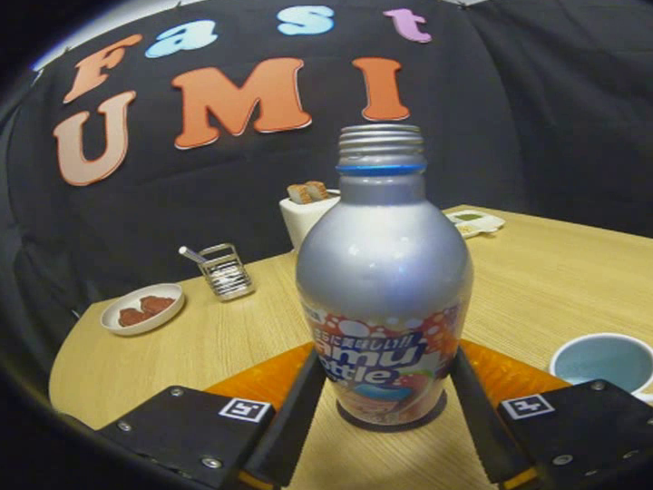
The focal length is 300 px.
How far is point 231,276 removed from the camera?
1.493 feet

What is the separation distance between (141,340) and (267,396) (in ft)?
1.324

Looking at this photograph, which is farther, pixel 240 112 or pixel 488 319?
pixel 240 112

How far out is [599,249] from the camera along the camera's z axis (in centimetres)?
29.1

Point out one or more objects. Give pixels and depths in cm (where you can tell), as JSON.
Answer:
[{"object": "wooden table", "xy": [589, 275], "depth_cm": 25.1}, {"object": "small wire holder", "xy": [228, 270]}, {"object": "silver aluminium bottle", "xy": [384, 265], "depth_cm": 8.5}, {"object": "small plate", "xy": [476, 221]}, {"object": "white container", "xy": [307, 216], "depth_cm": 48.8}, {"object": "pale blue cup", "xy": [604, 361]}]

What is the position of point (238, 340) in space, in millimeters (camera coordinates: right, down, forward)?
(-111, 131, 333)

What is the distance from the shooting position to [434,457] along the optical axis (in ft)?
0.421

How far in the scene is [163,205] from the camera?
1.931ft

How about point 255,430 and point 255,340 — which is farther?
point 255,340

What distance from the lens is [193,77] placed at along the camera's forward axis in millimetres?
503

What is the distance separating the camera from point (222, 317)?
1.324 feet

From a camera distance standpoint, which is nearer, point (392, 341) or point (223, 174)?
point (392, 341)

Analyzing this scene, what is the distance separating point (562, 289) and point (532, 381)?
25.2 cm

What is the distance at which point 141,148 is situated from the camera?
1.744 feet

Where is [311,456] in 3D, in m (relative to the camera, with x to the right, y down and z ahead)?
(-0.019, 0.166, 0.154)

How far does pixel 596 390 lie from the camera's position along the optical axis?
0.172ft

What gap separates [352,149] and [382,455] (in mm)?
200

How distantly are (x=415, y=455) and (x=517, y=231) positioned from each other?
439 millimetres
